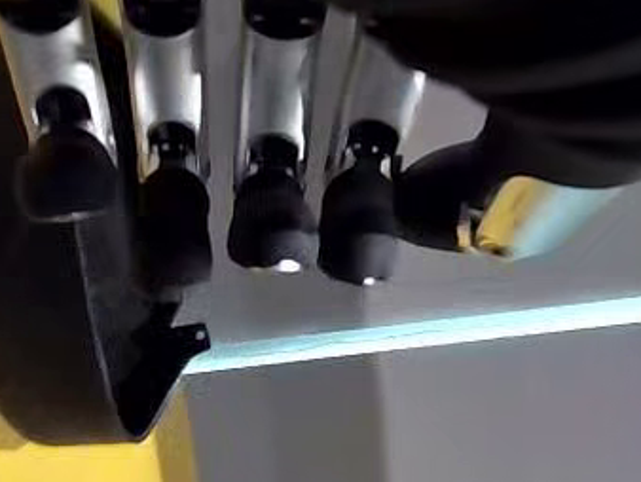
For pixel column 238, row 226 and pixel column 585, row 469, whose distance to the camera is larger? Answer: pixel column 585, row 469
Distance from pixel column 183, row 25 to pixel column 585, row 469? Answer: 88.9 cm
Farther one, pixel column 183, row 25 or pixel column 463, row 334? Answer: pixel column 463, row 334
Estimate depth: pixel column 219, row 315. Answer: 76.1 cm
From this vantage point, how far off is pixel column 547, row 122? Answer: 7.0 cm
distance from pixel column 311, row 65 to pixel column 219, row 315? Answer: 67.2 cm
I want to know how far pixel column 311, row 65 is from the camera. Answer: 11.4 cm
Work out how far pixel column 238, row 226 is from pixel column 547, row 122. Answer: 6.4 cm
